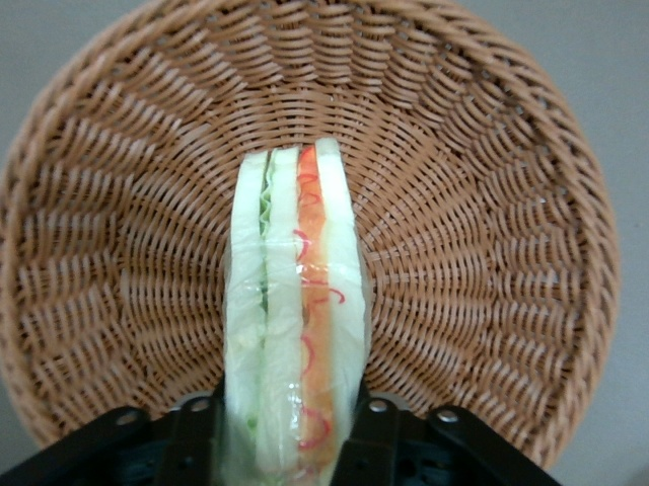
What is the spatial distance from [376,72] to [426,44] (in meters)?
0.030

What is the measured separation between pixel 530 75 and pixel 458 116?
0.038 m

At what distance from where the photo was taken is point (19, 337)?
18.6cm

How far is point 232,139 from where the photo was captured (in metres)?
0.218

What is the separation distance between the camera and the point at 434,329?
0.759 feet

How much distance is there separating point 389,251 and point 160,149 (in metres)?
0.140

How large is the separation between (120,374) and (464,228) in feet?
0.695

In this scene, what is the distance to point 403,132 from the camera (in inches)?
8.57

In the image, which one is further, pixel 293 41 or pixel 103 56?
pixel 293 41

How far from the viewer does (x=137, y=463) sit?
0.103 meters

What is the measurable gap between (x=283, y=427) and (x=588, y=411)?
0.760 ft

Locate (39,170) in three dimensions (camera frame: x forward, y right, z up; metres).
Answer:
(0.178, -0.132, 0.036)

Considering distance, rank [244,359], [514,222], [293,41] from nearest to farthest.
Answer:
[244,359]
[293,41]
[514,222]

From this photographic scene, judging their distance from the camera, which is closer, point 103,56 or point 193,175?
point 103,56

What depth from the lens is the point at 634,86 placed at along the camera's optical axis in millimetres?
232

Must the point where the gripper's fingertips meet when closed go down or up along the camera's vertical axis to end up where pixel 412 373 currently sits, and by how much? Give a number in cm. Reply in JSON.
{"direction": "down", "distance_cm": 2.3}

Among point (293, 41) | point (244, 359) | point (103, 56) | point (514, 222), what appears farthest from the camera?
point (514, 222)

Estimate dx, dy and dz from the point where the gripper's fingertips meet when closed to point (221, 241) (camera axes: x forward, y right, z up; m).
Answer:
(0.061, -0.048, 0.056)

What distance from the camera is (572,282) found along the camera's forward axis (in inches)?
7.47

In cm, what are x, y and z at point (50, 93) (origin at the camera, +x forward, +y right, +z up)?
(17.0, -12.0, 6.7)

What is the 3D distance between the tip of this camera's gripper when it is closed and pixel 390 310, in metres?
0.085

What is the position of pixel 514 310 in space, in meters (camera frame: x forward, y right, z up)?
(0.217, 0.104, -0.034)

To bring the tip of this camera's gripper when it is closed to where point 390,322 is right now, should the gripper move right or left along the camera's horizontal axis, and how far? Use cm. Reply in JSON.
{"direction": "right", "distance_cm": 4.9}

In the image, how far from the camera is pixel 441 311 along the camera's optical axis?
0.232 meters

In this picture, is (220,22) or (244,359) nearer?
(244,359)

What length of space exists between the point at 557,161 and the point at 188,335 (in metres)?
0.214

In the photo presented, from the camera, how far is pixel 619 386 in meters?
0.253
